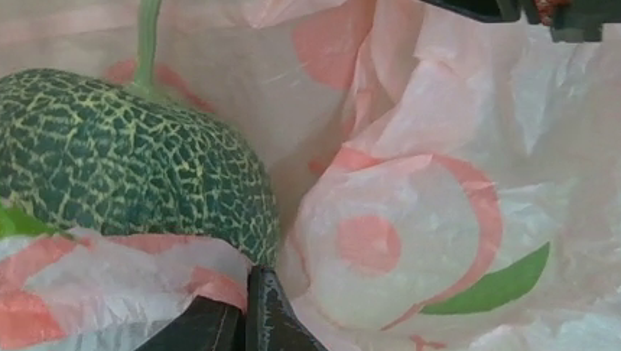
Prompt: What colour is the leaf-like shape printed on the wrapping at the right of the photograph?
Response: The leaf-like shape is green.

Prompt: What distance separates the melon at x=96, y=163 from the camera?
Response: Roughly 15.7 centimeters from the viewpoint.

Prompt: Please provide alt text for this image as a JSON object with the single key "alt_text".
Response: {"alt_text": "A green netted melon with its stem, partly covered by thin white wrapping printed with pink and green shapes, with black gripper parts at the edges."}

Prompt: i need the depth for the spot at pixel x=214, y=77
Response: It's roughly 24.9 centimeters from the lens.

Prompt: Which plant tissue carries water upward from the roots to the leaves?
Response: Xylem

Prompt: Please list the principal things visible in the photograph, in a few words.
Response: Netted melon, printed wrapping, black gripper parts

